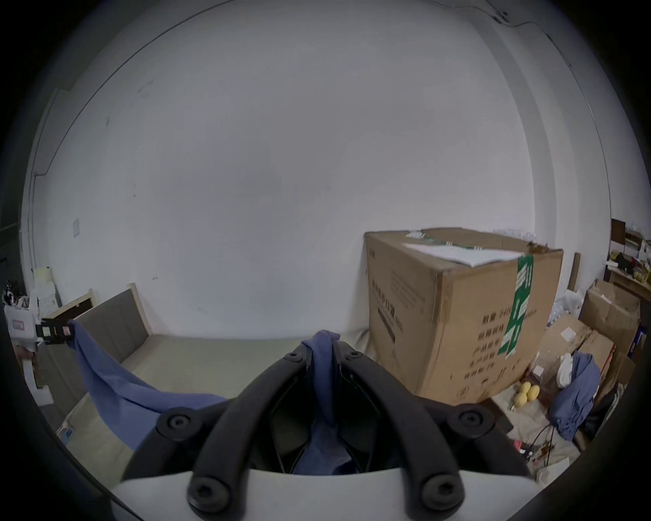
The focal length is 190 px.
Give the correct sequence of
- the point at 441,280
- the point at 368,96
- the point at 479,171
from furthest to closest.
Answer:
1. the point at 479,171
2. the point at 368,96
3. the point at 441,280

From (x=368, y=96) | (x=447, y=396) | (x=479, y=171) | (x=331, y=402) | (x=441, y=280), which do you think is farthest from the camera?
(x=479, y=171)

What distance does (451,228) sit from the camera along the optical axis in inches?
34.02

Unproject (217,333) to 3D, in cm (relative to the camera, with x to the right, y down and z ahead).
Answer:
(-64.4, 43.2, 98.5)

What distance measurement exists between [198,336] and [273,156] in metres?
1.124

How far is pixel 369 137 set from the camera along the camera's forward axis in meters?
0.767

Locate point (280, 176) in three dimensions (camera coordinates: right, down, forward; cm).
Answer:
(-20.3, -38.6, 80.7)

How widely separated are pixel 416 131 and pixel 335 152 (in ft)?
1.440

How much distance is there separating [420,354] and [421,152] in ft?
2.938

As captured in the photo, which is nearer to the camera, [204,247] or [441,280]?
[441,280]

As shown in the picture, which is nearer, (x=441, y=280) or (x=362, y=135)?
(x=441, y=280)

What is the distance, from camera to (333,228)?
872 millimetres

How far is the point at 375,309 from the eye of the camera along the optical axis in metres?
0.797

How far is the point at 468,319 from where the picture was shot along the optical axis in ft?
0.975

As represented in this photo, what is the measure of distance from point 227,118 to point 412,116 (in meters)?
0.935

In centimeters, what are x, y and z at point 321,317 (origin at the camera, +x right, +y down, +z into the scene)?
(-2.0, 29.5, 97.3)

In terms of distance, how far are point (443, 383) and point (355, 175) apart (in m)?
0.838

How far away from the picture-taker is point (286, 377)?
7.1 cm

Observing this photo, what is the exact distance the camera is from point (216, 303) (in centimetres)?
94.1

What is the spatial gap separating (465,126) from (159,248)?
1.917m

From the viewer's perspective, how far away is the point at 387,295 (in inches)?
24.05

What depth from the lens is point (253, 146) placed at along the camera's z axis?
0.765 metres
